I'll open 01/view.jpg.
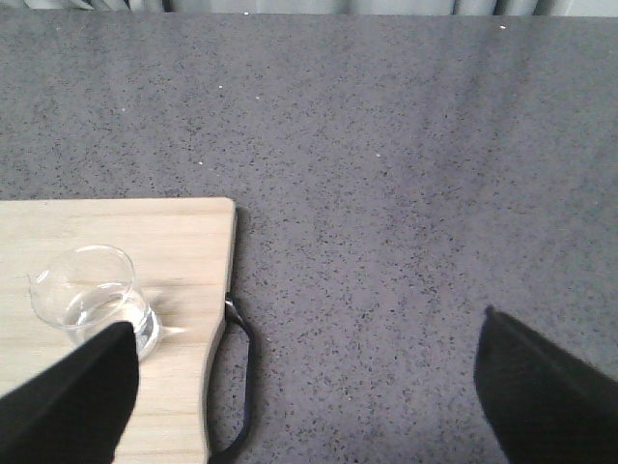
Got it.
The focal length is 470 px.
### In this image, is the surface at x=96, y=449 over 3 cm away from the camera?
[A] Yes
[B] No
A

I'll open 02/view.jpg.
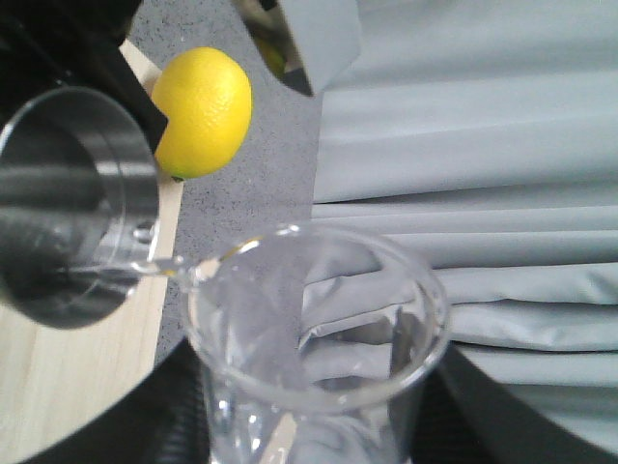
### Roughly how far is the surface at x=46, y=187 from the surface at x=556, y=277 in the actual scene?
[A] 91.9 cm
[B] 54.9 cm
B

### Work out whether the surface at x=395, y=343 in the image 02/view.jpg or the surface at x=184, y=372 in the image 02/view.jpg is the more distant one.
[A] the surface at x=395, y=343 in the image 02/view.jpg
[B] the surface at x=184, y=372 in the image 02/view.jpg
A

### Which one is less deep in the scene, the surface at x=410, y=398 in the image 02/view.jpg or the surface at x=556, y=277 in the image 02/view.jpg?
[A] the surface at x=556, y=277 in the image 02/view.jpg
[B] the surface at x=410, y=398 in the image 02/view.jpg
B

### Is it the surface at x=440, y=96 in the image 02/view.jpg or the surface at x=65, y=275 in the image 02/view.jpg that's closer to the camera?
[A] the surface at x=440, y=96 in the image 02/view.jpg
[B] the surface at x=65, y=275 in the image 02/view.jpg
B

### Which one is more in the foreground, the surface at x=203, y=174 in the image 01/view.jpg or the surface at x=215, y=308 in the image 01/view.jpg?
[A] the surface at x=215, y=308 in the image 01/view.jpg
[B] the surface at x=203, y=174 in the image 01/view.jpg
A

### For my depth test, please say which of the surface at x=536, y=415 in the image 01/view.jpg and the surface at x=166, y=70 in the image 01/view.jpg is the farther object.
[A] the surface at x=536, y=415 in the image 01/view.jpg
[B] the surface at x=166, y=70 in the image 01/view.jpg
B

